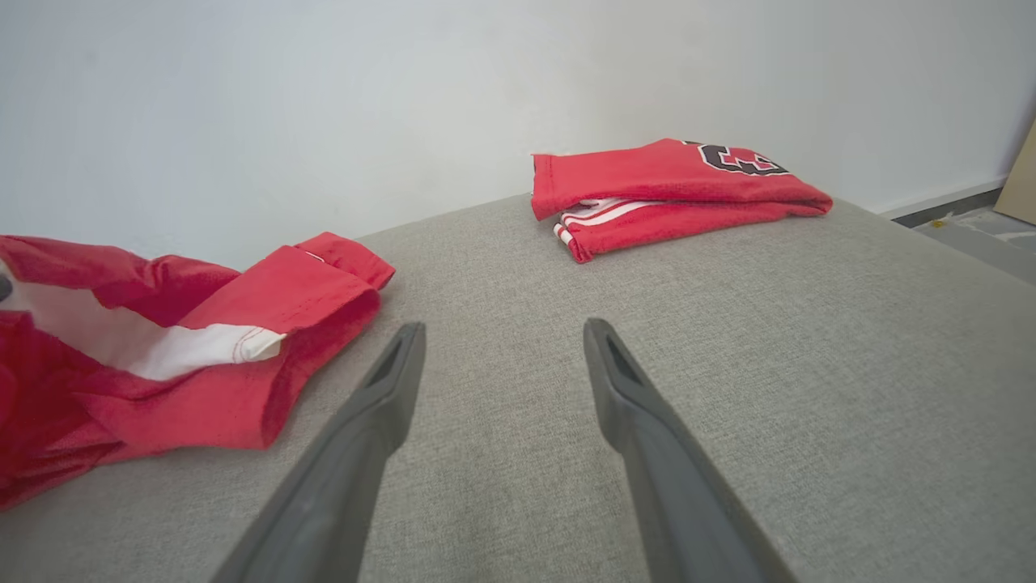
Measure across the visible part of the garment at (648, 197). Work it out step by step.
True size ≈ 20.6 cm
Opposite edges: (534, 211), (799, 179)
Apparent size = √((799 - 534)² + (211 - 179)²) = 267 px
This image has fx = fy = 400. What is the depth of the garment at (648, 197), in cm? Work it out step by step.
Depth = focal length · true size / apparent size = 400 · 20.6 / 267 = 30.9 cm
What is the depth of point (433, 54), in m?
0.502
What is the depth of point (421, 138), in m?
0.550
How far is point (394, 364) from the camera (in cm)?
9.1
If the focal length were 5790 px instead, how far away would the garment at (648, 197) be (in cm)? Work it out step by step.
Depth = focal length · true size / apparent size = 5790 · 20.6 / 267 = 446.7 cm
